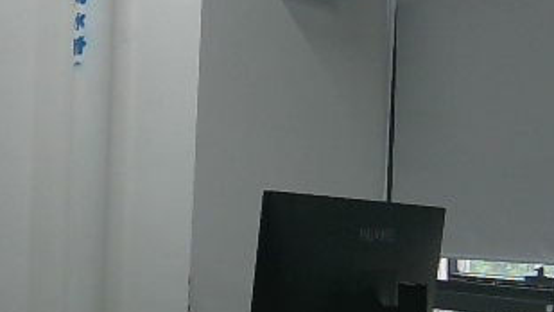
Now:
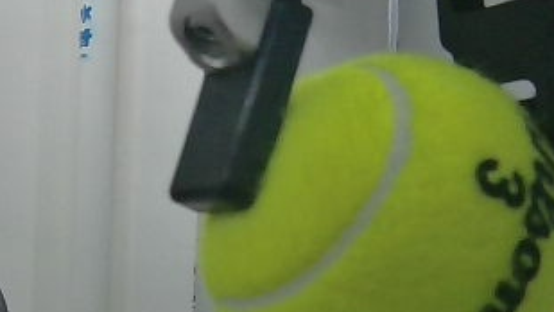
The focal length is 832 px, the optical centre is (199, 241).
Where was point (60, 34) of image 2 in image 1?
[53, 43]
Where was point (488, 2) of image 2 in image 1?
moved
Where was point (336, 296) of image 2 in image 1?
moved
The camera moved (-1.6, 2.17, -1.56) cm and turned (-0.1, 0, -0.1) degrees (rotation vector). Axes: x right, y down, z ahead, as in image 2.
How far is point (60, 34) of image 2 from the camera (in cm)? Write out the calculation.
Match in image 1: (53, 43)
Lens distortion: small
Without the rotation = (53, 43) rotated by (0.1, 0, 0.1) degrees = (53, 41)
Disparity in x = 53 - 60 = -7 px, too small to triangulate
Depth by eye ≈ 280.6 cm
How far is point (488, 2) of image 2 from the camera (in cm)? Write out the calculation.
Match in image 1: it moved, so can't triangulate
Depth by eye ≈ 25.1 cm
